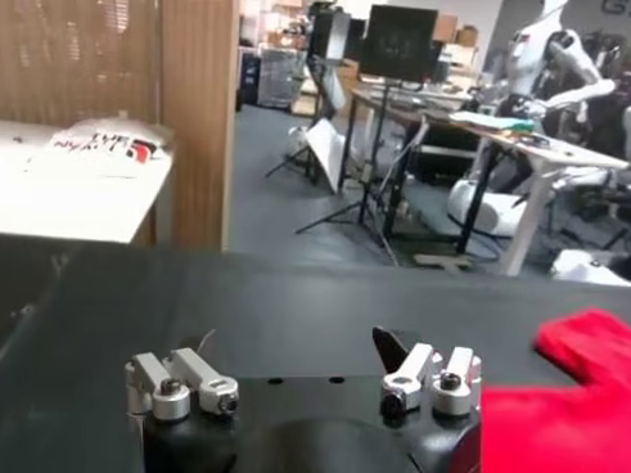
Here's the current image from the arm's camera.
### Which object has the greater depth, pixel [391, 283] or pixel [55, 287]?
My answer is pixel [391, 283].

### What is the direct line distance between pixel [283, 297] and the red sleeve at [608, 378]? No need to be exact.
approx 0.3 m

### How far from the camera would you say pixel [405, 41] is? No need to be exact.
It's roughly 2.0 m from the lens.

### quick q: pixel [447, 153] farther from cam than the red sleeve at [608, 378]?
yep

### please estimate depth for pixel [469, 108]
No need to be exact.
Depth: 3.0 m.

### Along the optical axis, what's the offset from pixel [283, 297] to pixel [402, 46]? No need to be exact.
The gap is 1.5 m.

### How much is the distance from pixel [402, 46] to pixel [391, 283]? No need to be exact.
Roughly 1.8 m in a straight line.

